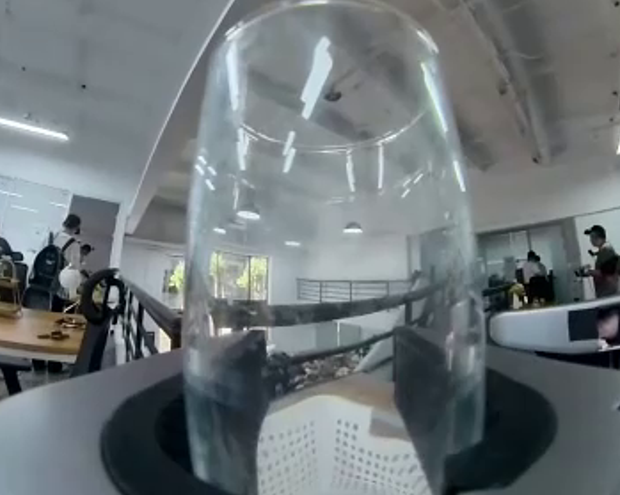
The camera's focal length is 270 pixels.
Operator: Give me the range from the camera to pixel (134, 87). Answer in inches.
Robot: 121.0 inches
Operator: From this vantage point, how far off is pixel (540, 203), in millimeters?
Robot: 4357 millimeters
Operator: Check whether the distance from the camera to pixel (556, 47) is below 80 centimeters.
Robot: No
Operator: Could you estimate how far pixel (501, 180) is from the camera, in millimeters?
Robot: 4952 millimeters
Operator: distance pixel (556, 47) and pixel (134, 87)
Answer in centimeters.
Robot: 545.1 centimeters
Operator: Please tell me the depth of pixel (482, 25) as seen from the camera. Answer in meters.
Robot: 1.718 meters
